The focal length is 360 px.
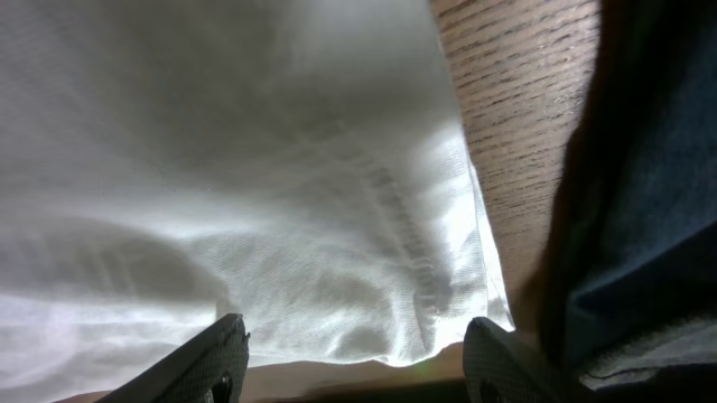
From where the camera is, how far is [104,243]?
0.10 metres

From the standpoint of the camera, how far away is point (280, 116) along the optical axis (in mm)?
71

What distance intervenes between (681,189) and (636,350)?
6.1cm

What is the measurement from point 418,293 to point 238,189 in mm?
68

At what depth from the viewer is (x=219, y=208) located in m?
0.09

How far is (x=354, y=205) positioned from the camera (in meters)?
0.09

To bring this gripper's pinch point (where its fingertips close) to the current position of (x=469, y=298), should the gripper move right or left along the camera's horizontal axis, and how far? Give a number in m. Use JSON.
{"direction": "right", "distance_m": 0.038}

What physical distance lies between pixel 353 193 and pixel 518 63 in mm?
43

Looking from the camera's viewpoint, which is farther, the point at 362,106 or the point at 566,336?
the point at 566,336

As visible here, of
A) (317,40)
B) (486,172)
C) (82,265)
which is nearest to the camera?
(317,40)

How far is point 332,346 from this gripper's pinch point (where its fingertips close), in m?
0.06

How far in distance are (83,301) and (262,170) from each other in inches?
3.87

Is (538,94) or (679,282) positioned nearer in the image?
(538,94)

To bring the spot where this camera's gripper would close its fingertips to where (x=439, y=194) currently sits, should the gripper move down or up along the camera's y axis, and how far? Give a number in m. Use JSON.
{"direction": "up", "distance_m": 0.036}

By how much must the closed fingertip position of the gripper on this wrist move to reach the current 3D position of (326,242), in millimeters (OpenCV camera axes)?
(-8, -23, 7)

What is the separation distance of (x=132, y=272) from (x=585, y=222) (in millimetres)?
131

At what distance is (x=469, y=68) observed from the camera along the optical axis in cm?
6.5

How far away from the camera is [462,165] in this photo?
8.0 centimetres

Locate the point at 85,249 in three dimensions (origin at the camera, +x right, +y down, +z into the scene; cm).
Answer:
(-7.9, 1.4, 10.6)

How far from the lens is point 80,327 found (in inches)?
5.67

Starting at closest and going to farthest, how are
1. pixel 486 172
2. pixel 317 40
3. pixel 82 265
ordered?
pixel 317 40 < pixel 486 172 < pixel 82 265

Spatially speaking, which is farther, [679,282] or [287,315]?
[287,315]

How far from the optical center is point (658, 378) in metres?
0.12

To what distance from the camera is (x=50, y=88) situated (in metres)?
0.07

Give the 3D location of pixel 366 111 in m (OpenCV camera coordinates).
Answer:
(0.002, -0.017, 0.070)

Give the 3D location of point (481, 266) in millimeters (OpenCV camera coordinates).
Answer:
(37, 20, 107)

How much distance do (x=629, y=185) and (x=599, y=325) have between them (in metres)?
0.06
